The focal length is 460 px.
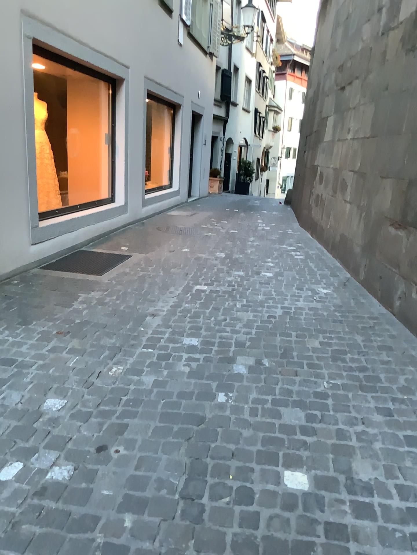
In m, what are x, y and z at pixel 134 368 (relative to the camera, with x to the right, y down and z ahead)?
(-0.42, 0.55, 2.62)

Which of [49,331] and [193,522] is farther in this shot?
[49,331]

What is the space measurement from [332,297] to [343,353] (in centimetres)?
109

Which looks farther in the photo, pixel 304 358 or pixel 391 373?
pixel 304 358

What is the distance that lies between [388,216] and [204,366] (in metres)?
2.21

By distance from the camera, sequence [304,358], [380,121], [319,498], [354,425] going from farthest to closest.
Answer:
1. [380,121]
2. [304,358]
3. [354,425]
4. [319,498]

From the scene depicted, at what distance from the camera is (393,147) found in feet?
12.9

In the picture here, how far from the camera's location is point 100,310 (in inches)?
137

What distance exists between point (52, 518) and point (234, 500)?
0.63 m

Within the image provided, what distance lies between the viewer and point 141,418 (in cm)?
215

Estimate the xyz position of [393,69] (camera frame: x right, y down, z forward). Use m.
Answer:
(1.65, -1.80, 4.10)

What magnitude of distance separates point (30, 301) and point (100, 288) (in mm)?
612

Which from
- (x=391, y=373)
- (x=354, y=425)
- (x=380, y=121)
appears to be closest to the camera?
(x=354, y=425)

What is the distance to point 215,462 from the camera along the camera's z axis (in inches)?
72.9

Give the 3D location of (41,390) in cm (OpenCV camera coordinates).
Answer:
(-84, 60, 234)

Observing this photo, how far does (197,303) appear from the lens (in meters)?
3.70

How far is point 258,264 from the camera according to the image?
4945 millimetres

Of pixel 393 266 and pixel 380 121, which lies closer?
pixel 393 266

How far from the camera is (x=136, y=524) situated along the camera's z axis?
1548 mm

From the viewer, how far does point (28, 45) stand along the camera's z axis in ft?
13.2

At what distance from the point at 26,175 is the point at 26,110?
545 millimetres

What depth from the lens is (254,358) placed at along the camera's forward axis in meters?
2.79

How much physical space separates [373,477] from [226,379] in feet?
3.07
